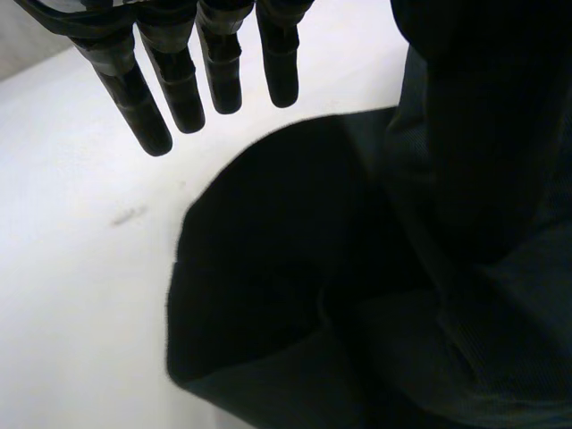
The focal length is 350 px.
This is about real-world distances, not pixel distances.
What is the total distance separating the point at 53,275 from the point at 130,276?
0.07 metres

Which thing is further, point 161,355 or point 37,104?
point 37,104

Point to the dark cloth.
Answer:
(295, 295)

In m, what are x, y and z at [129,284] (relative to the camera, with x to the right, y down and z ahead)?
(-0.096, 0.041, 0.213)

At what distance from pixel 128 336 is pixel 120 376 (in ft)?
0.07

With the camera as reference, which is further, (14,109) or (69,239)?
(14,109)

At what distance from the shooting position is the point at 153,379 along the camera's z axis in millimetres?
172

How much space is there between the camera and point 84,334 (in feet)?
0.66

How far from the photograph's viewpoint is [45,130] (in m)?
0.41

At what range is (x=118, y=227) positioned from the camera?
25.0cm

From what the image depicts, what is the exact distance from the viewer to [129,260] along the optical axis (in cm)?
22.6

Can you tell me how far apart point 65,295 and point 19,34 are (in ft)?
2.03

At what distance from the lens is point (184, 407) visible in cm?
16.0

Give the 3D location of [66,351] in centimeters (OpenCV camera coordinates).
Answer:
(-12.4, 7.6, 19.6)

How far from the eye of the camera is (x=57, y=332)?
0.678ft

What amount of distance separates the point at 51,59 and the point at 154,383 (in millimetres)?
683

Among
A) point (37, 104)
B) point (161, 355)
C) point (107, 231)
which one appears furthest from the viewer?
point (37, 104)

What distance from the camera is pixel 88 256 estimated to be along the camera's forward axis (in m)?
0.24
